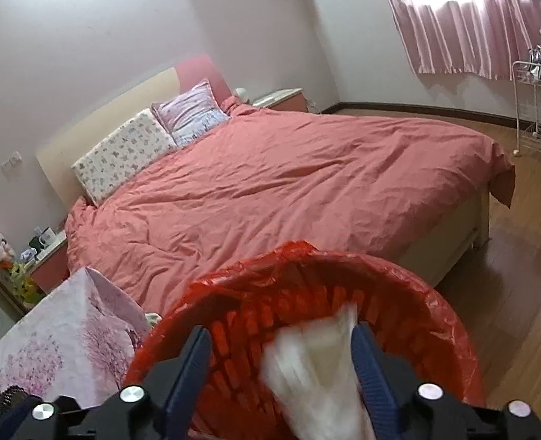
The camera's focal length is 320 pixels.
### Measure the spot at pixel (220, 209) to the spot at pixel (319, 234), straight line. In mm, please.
The distance is about 430 mm.

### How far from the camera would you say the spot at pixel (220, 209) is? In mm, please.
Approximately 1030 mm.

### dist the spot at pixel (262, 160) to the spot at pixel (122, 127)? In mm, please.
My estimate is 1217 mm.

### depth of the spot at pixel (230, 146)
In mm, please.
Roughly 1607 mm from the viewpoint.

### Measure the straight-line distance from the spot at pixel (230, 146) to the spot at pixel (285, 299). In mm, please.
Around 1401 mm, point to point.

